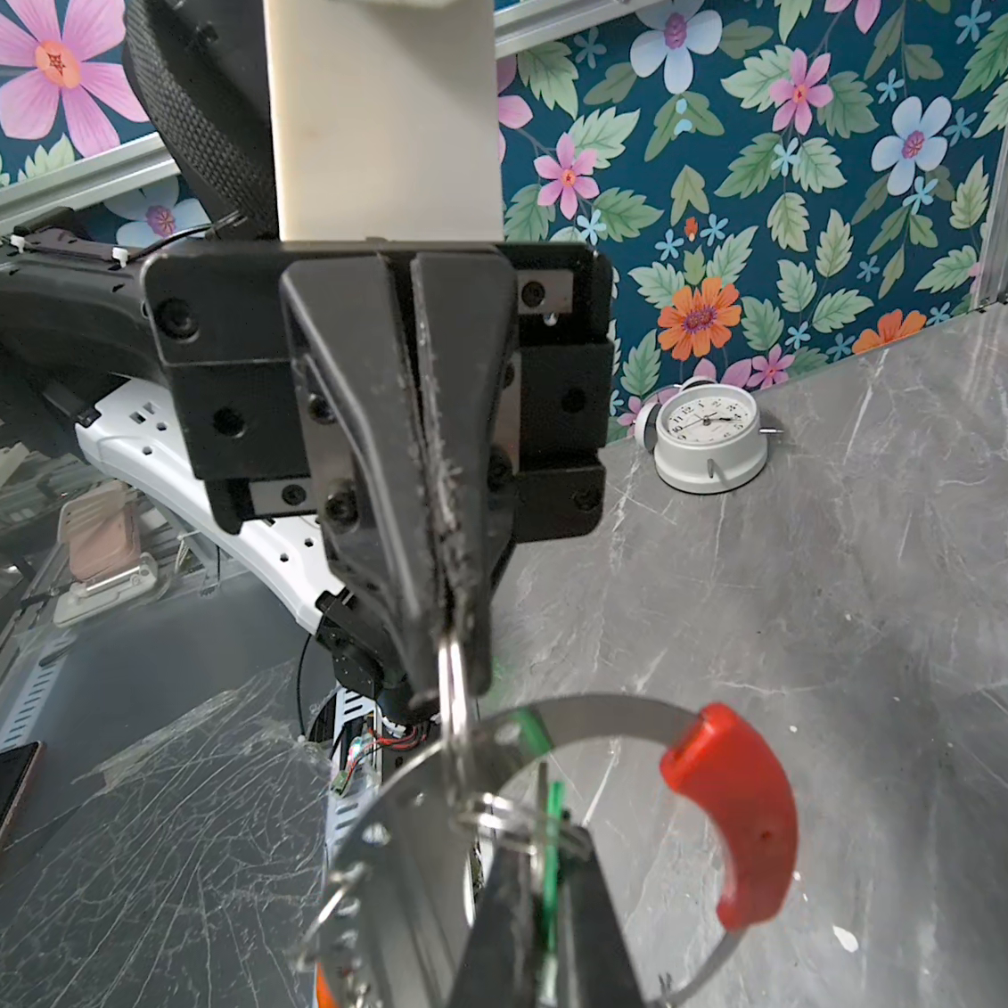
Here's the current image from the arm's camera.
[request] Please report the distance between the lens and the white alarm clock.
[reply] 23.6 inches
[request] From this photo, how wide is the white alarm clock?
[reply] 4.4 inches
